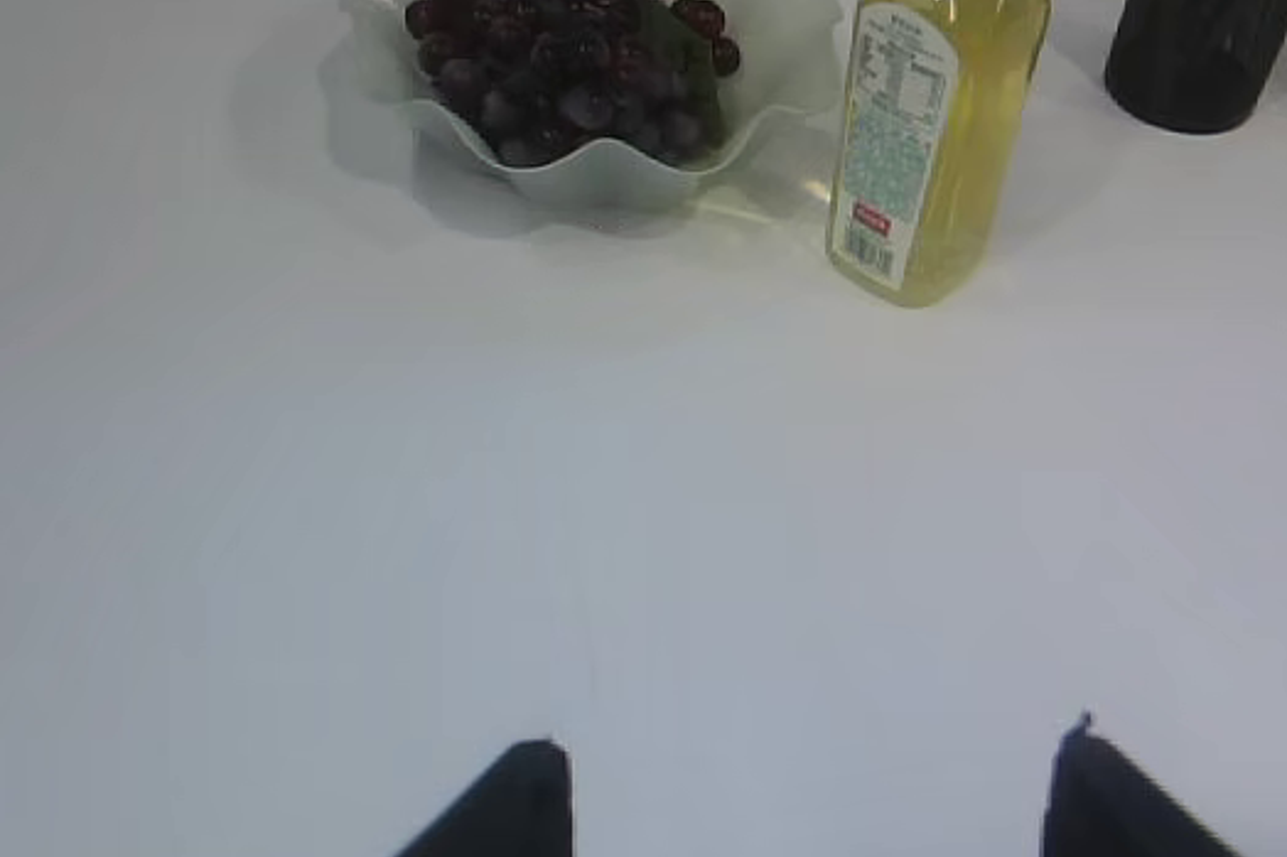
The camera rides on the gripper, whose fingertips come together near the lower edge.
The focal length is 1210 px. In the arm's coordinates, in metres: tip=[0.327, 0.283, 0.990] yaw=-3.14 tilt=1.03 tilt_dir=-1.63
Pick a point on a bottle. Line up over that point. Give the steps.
Bottle: at (951, 25)
Spot straight below the gripper: below the picture
Gap right in the picture ≈ 0.063 m
Gap up in the picture ≈ 0.333 m
Picture right, in the arm's axes = (cos(yaw), sin(yaw)) = (cos(-3.14), sin(-3.14)) = (-1.000, -0.002)
Picture up, in the arm's axes = (-sin(yaw), cos(yaw)) = (0.002, -1.000)
Move = gap right · picture right + gap up · picture up = 0.063 · (-1.000, -0.002) + 0.333 · (0.002, -1.000) = (-0.062, -0.333) m
New position = tip + move = (0.327, 0.283) + (-0.062, -0.333) = (0.265, -0.050) m
Distance to move = √((-0.062)² + (-0.333)²) = 0.339 m
Lined up before the move (within 0.02 m)? 0.339 ≥ 0.02, so no
